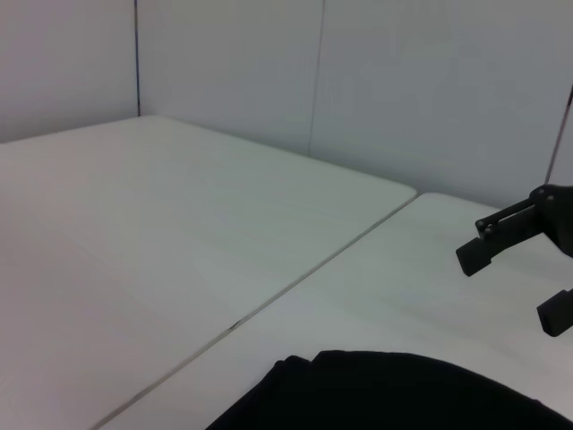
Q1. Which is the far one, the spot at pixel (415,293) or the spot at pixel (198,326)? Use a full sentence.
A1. When the spot at pixel (415,293) and the spot at pixel (198,326) are compared by camera distance, the farther is the spot at pixel (415,293).

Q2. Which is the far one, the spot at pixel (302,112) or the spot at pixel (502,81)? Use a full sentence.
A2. When the spot at pixel (302,112) and the spot at pixel (502,81) are compared by camera distance, the farther is the spot at pixel (302,112).

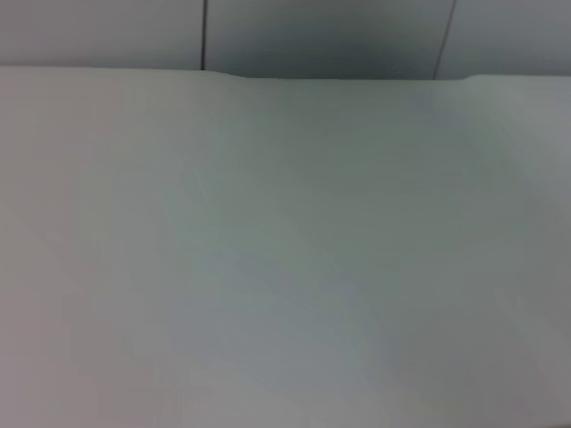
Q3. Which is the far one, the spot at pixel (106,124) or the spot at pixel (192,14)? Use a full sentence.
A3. When the spot at pixel (106,124) and the spot at pixel (192,14) are compared by camera distance, the farther is the spot at pixel (192,14).

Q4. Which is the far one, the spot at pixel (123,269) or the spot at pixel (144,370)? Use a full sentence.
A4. When the spot at pixel (123,269) and the spot at pixel (144,370) are compared by camera distance, the farther is the spot at pixel (123,269).

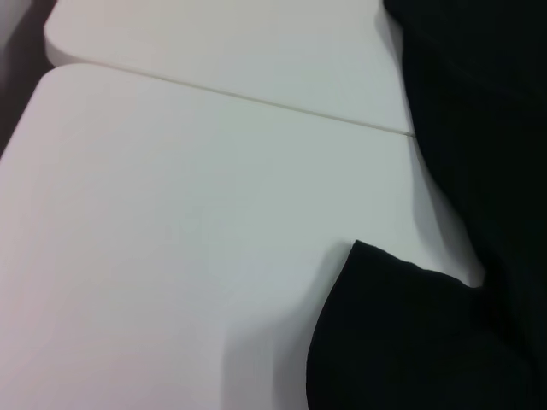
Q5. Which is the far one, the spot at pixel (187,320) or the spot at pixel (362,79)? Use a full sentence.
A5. When the spot at pixel (187,320) and the spot at pixel (362,79) are compared by camera distance, the farther is the spot at pixel (362,79).

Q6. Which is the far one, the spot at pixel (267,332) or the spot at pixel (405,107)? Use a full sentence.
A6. When the spot at pixel (267,332) and the spot at pixel (405,107) are compared by camera distance, the farther is the spot at pixel (405,107).

